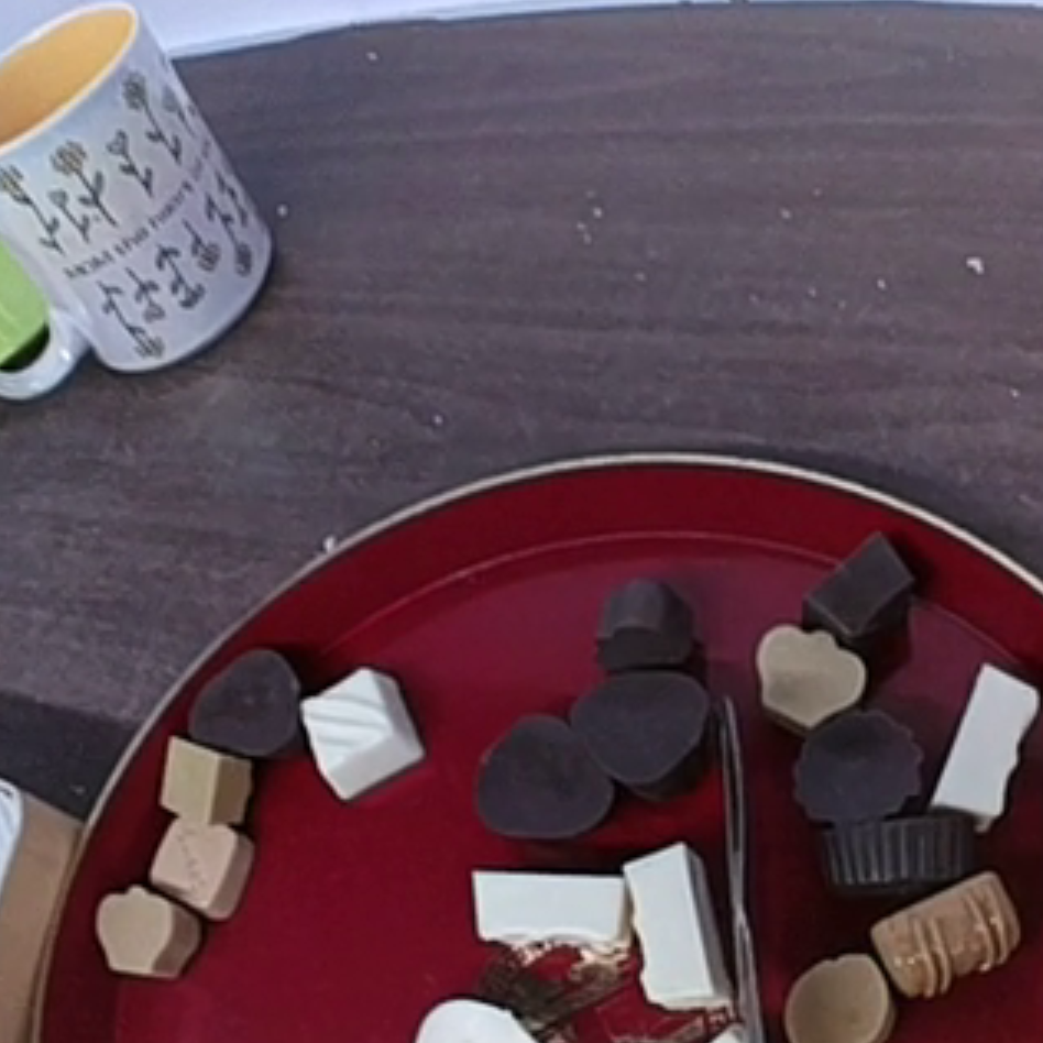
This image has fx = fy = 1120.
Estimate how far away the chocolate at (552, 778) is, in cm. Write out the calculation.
Real size ≈ 2.9 cm
Edge pixels: (498, 833), (584, 747)
Size in pixels = √((584 − 498)² + (833 − 747)²) = 122 px
Depth = focal length × real size ÷ size in pixels = 1120 × 2.9 ÷ 122 = 26.6 cm
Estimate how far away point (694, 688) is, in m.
0.27
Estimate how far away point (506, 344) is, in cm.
36.7
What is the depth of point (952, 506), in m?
0.31
